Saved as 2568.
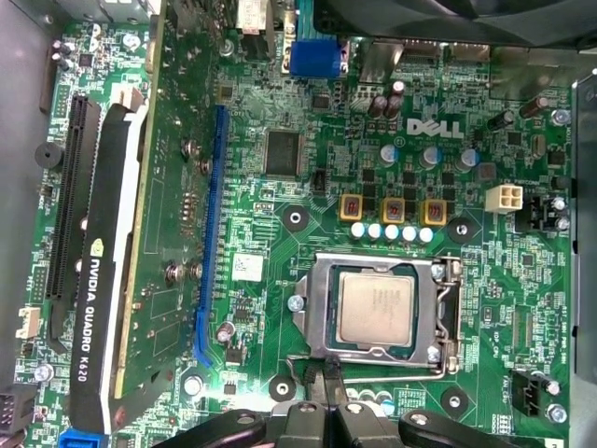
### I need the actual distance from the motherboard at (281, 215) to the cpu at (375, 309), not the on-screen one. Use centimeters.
They're about 5.8 cm apart.

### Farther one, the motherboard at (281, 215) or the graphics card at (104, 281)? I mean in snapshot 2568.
the motherboard

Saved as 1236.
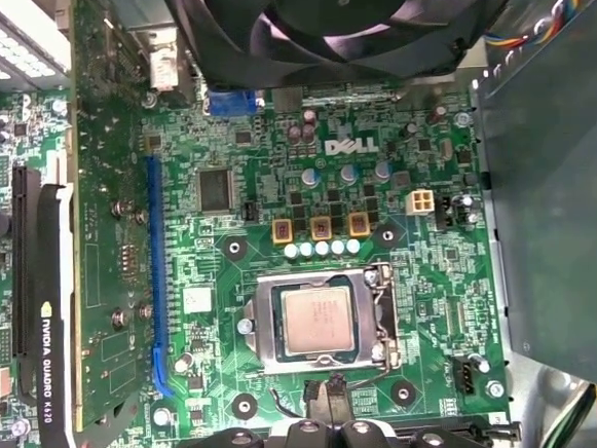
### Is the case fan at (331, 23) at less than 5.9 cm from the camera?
No

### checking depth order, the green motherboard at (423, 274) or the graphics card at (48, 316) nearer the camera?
The closer one is the graphics card.

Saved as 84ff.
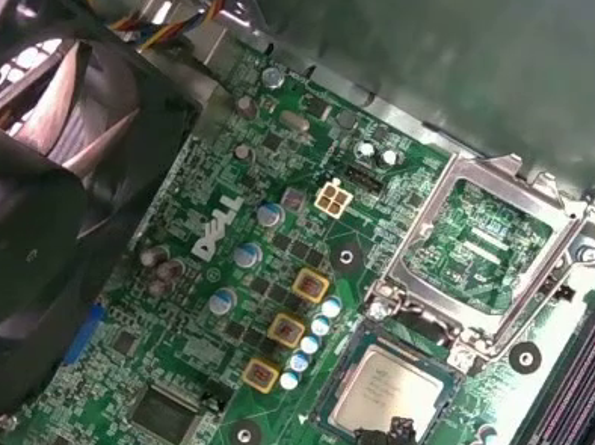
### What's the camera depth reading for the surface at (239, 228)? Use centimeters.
Somewhere near 22.1 cm.

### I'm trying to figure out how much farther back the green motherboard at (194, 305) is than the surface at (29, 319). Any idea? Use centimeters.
Looks like 6.0 cm.

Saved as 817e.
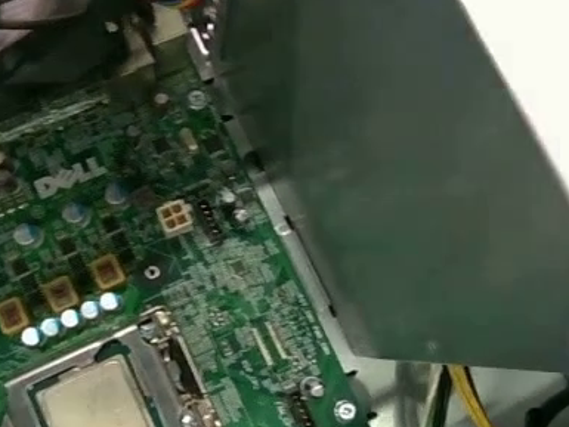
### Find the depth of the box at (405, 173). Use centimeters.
Somewhere near 13.5 cm.

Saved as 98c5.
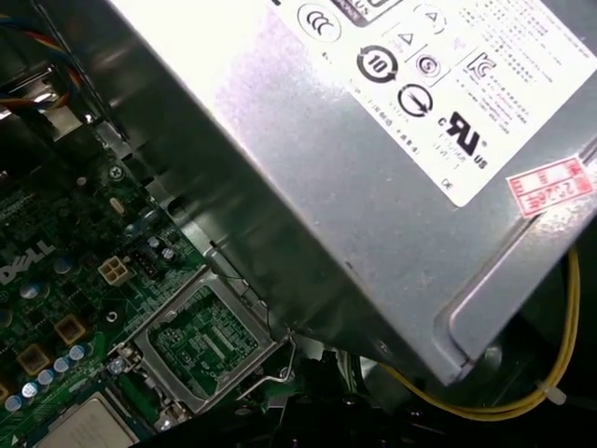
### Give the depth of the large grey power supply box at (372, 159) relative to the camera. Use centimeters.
About 5.4 cm from the camera.

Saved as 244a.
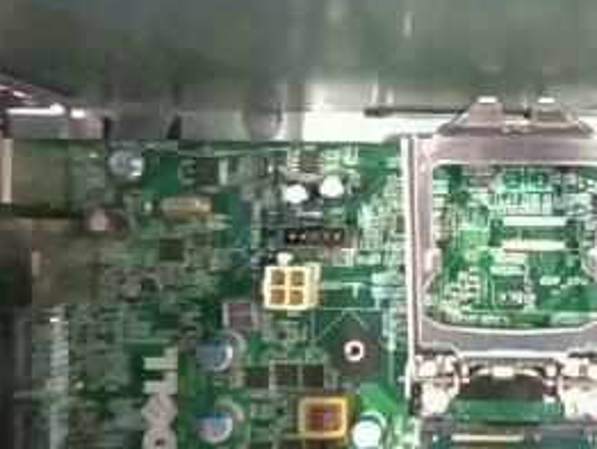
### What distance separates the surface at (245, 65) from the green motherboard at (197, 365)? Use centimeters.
~8.1 cm

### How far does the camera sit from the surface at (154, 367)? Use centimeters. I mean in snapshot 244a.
The camera is 22.4 cm from the surface at (154, 367).

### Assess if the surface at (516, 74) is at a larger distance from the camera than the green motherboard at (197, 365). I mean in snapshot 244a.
No

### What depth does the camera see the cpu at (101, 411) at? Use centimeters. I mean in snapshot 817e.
19.5 cm.

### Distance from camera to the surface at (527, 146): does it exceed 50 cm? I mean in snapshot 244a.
No

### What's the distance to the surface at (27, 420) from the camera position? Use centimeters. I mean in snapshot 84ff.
Its depth is about 22.7 cm.

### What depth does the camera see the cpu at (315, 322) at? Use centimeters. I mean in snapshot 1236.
The depth is 18.9 cm.

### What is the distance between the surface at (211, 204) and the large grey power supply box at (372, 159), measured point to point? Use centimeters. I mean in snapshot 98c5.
Best guess: 6.8 cm.

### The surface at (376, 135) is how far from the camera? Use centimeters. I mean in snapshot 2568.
The depth is 17.1 cm.

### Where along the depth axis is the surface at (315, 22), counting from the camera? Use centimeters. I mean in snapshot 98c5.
I'd estimate 5.8 cm.

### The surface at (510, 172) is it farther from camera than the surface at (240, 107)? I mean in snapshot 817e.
No

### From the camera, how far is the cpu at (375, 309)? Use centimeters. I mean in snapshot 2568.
Approximately 15.8 cm.

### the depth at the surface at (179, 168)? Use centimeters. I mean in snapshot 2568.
It's roughly 12.0 cm from the lens.

